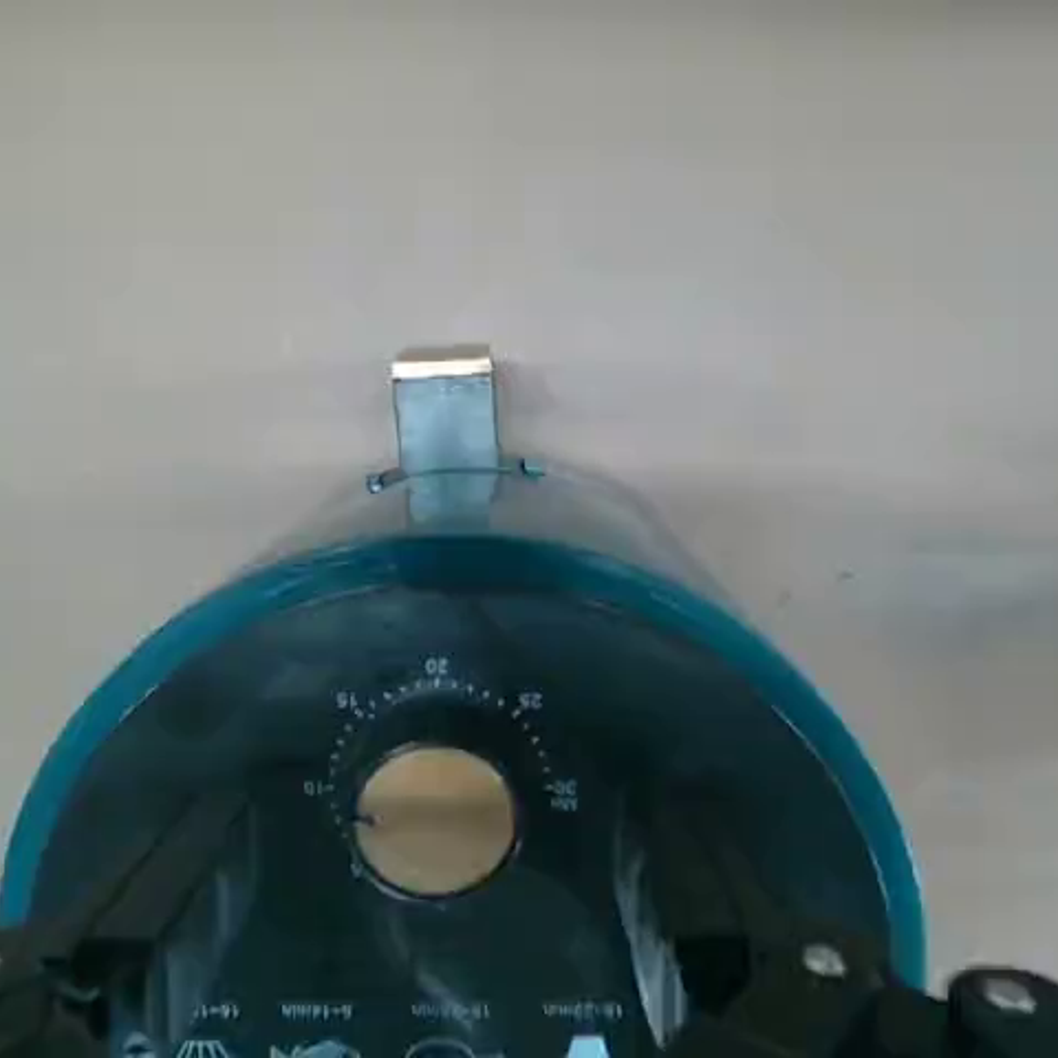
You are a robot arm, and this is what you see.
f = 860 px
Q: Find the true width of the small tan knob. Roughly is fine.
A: 3 cm
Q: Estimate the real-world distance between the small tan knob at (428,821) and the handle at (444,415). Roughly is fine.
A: 17 cm
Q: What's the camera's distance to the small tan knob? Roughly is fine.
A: 16 cm
